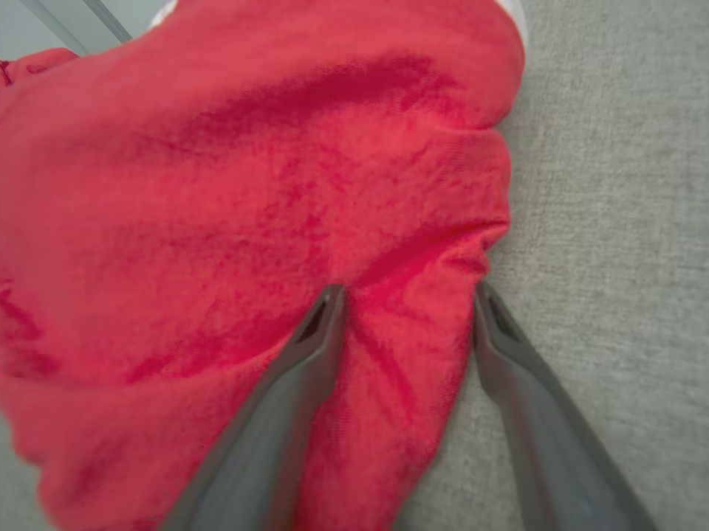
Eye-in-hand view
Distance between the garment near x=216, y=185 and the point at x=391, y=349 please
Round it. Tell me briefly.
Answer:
Around 6 cm, point to point.
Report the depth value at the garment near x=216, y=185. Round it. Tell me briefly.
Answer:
Close to 10 cm.
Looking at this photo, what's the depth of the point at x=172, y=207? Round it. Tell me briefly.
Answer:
Somewhere near 10 cm.
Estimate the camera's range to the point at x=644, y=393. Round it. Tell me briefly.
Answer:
I'd say 7 cm.
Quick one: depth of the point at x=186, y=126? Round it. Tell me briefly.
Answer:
10 cm from the camera.
